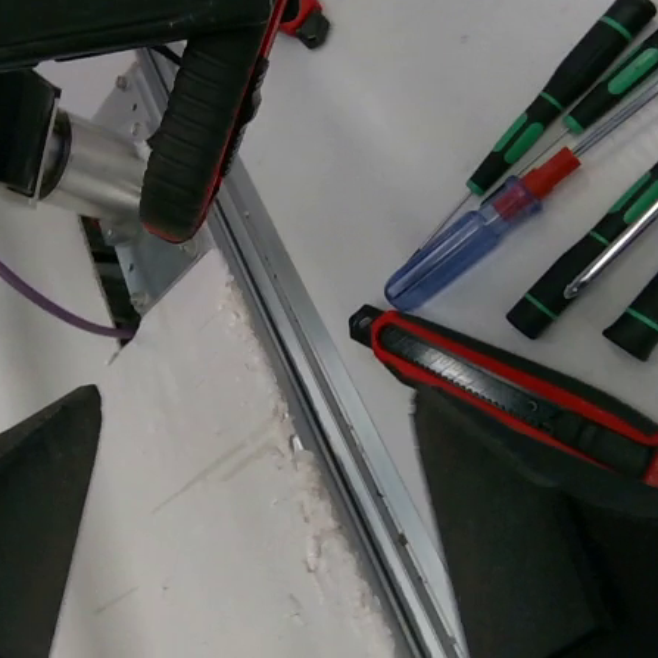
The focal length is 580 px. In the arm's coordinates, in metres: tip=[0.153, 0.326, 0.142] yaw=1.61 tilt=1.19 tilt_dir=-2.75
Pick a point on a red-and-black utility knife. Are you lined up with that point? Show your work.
Red-and-black utility knife: at (535, 399)
Going straight down, the gripper lands at: (479, 412)
Error right in the picture ~ 0.028 m
Error up in the picture ~ 0.004 m
Picture right, in the arm's axes = (cos(yaw), sin(yaw)) = (cos(1.61), sin(1.61)) = (-0.039, 0.999)
Picture up, in the arm's axes = (-sin(yaw), cos(yaw)) = (-0.999, -0.039)
Move = error right * picture right + error up * picture up = 0.028 * (-0.039, 0.999) + 0.004 * (-0.999, -0.039) = (-0.005, 0.028) m
Target = tip + move = (0.153, 0.326) + (-0.005, 0.028) = (0.148, 0.354) m
Distance to move = sqrt((-0.005)**2 + 0.028**2) = 0.028 m
Lined up (within 0.02 m)? 0.028 >= 0.02, so no
